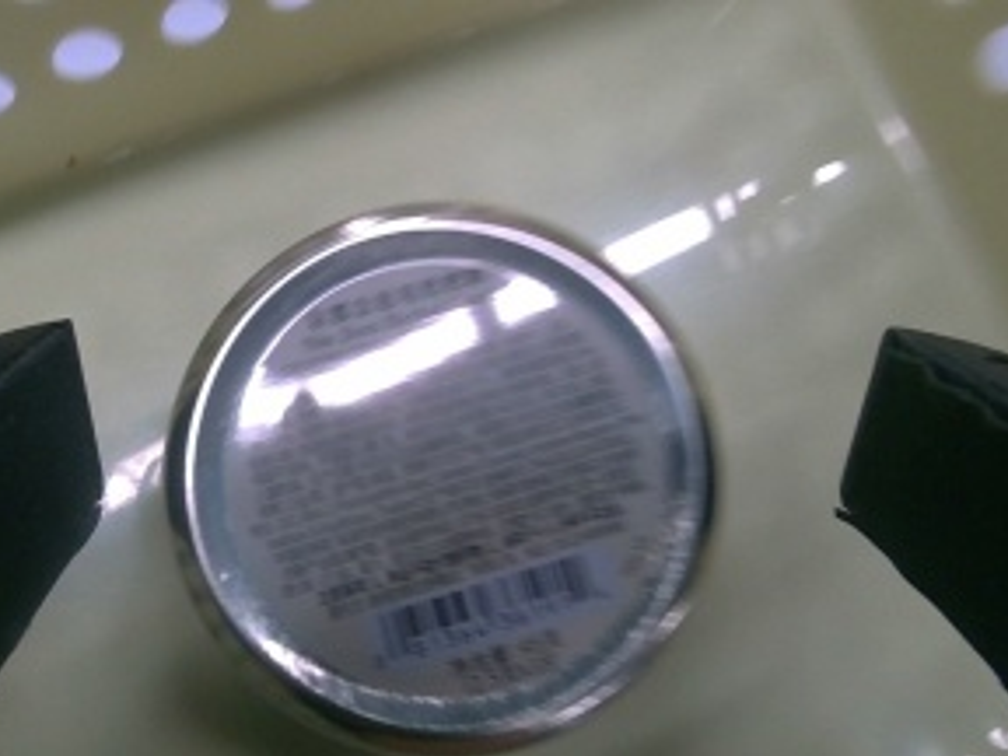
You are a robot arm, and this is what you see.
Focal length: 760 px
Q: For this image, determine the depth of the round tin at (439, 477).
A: approx. 3.5 inches
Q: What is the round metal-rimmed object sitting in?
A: A pale bin with holes in its side
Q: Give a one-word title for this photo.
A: Tin
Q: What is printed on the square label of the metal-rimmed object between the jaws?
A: The label is round rather than square, and it has blurry lines of small print and a barcode.
